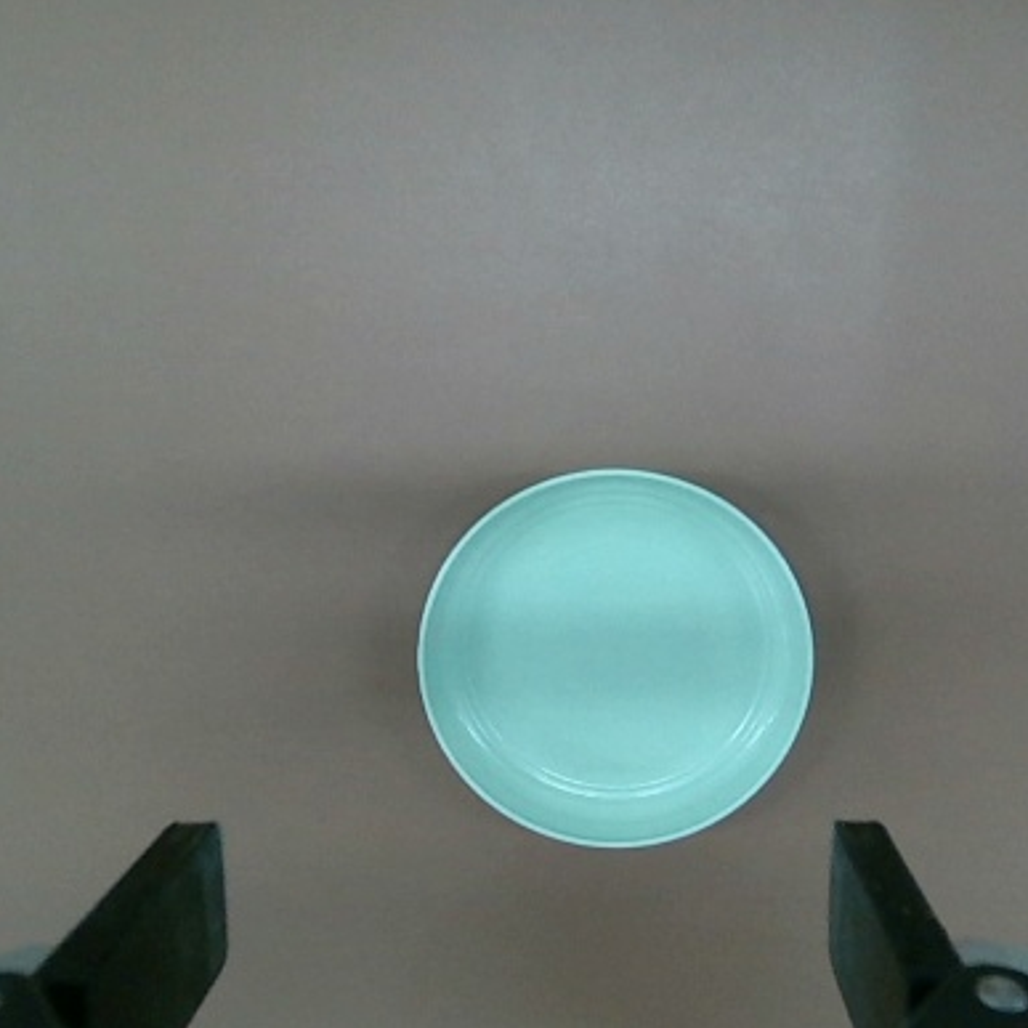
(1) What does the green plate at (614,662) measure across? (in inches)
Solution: 8in.
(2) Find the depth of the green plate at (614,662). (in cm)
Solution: 54cm.
